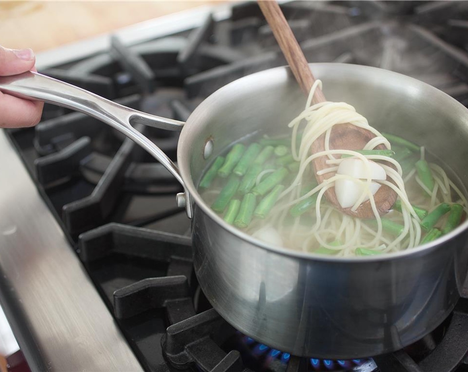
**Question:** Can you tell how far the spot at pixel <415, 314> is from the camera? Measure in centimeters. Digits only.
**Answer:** 43.3

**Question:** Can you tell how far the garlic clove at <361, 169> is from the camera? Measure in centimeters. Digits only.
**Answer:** 50.9

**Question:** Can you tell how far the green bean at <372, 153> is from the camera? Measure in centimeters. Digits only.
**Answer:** 51.8

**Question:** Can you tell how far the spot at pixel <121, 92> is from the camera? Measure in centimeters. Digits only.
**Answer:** 69.3

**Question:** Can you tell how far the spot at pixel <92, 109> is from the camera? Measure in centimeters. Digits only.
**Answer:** 46.3

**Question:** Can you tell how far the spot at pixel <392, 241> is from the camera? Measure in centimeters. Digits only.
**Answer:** 50.8

